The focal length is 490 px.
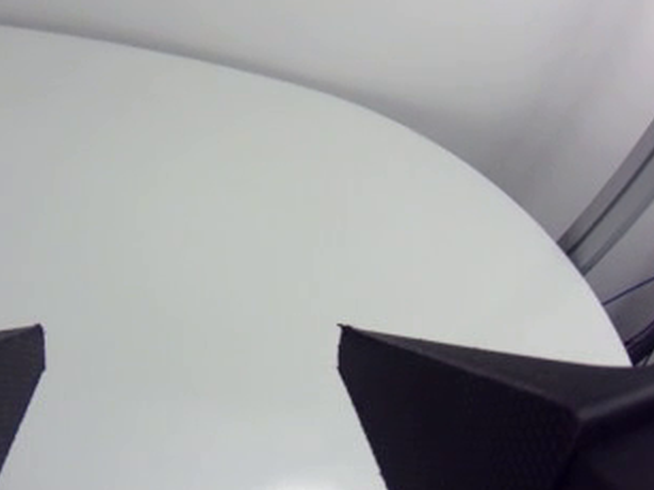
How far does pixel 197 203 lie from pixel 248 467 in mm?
251

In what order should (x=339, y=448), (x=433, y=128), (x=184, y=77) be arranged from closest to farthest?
(x=339, y=448) → (x=184, y=77) → (x=433, y=128)

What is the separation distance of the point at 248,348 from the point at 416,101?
0.522m

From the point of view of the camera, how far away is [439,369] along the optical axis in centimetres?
8.0

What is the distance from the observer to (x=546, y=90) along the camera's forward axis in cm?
73.9

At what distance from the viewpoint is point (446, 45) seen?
0.670 meters

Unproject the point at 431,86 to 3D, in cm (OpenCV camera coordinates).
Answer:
(17.2, -24.0, 72.3)

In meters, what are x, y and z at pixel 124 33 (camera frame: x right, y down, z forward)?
(-0.274, -0.302, 0.595)

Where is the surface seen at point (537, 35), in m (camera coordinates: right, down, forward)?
(0.349, -0.309, 0.660)

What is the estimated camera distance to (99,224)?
388 millimetres

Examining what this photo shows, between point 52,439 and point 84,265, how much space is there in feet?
0.493

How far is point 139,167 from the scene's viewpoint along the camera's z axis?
452 millimetres

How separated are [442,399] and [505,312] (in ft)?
1.607

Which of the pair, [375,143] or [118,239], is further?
[375,143]

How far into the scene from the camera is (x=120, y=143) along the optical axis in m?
0.464

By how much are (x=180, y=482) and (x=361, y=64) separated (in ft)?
1.964

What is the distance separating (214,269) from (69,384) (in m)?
0.160

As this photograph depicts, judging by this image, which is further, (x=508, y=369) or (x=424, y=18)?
(x=424, y=18)

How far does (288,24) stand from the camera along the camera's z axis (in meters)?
0.623

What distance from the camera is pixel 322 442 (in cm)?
34.7

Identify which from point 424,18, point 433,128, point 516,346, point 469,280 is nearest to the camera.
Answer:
point 516,346

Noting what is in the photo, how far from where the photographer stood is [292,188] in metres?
0.520
